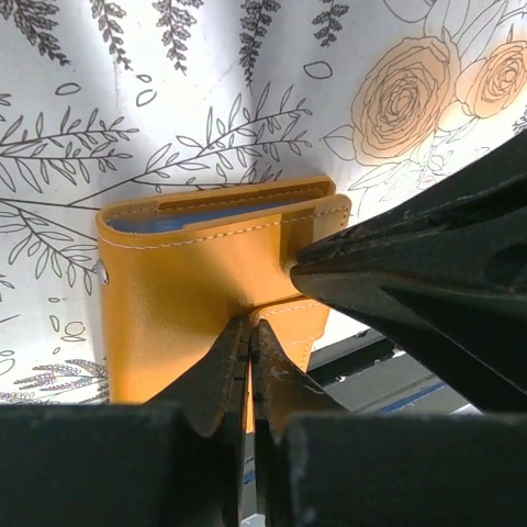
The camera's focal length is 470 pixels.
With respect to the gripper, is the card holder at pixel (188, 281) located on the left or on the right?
left

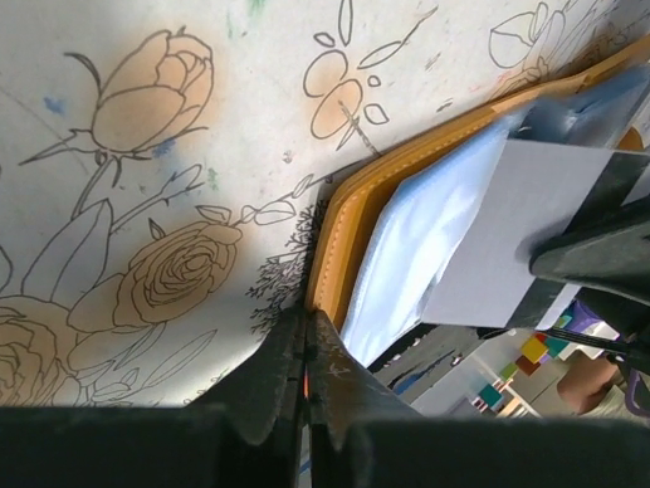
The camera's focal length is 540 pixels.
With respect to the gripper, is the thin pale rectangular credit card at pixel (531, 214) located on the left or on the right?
right

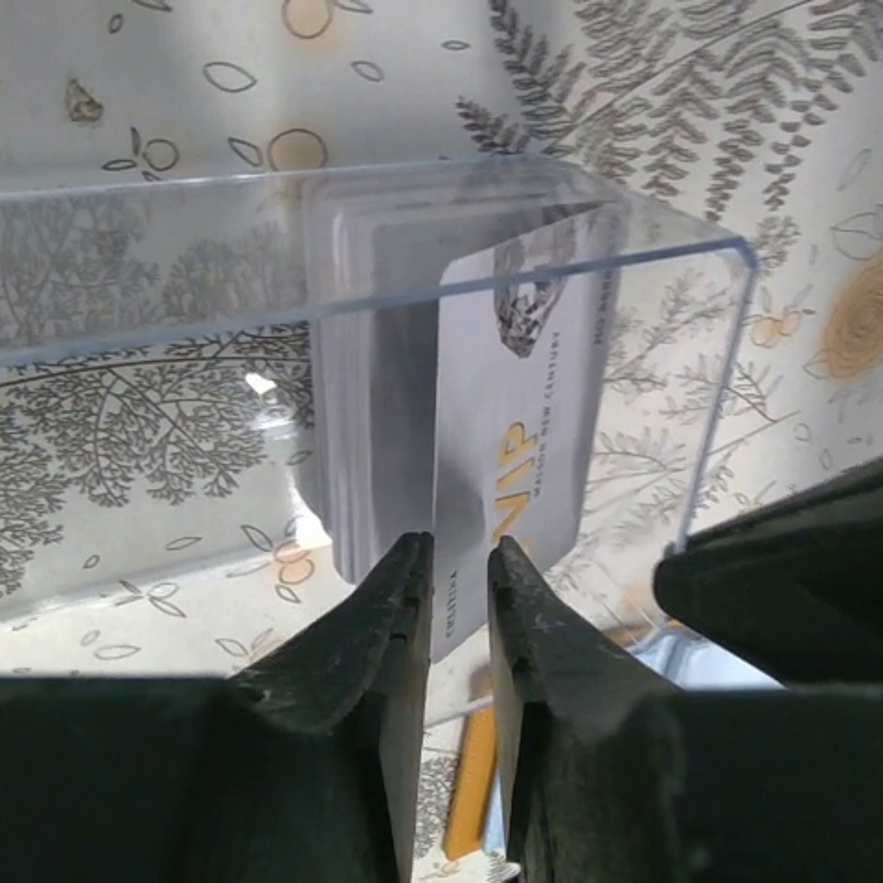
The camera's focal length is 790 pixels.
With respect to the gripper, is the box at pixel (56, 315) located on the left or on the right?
left

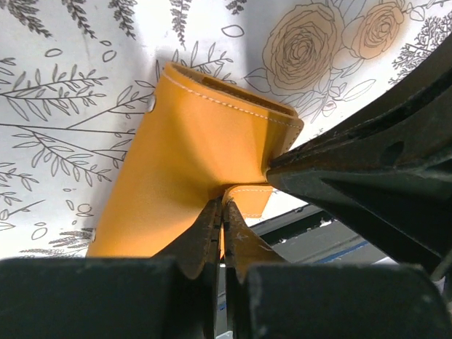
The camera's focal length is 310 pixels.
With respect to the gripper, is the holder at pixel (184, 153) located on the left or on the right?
left

